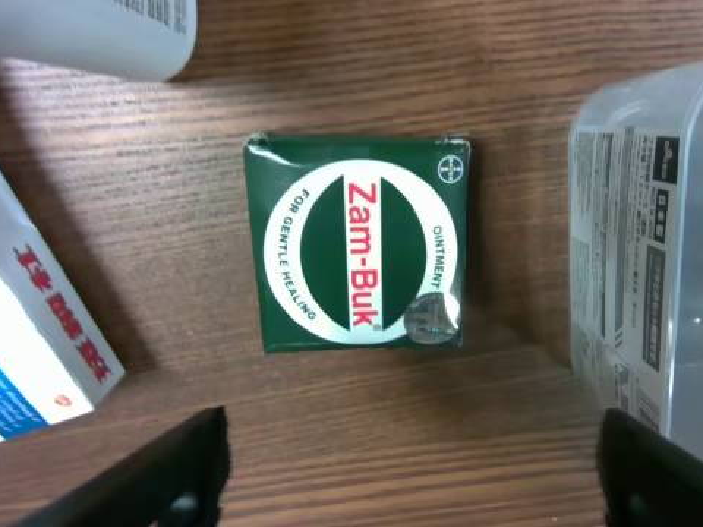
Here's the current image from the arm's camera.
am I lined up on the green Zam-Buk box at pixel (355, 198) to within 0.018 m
no
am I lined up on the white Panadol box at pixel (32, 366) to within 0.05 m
no
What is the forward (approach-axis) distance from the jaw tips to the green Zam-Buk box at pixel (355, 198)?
The green Zam-Buk box at pixel (355, 198): 0.054 m.
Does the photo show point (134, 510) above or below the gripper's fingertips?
Point (134, 510) appears below the gripper's fingertips in the photo.
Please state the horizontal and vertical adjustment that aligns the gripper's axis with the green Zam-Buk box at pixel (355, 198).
It's 0.016 m to the left and 0.031 m up.
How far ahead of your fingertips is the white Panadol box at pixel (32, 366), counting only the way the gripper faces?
About 0.036 m along the axis.
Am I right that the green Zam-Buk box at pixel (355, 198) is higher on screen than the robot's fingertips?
Yes.
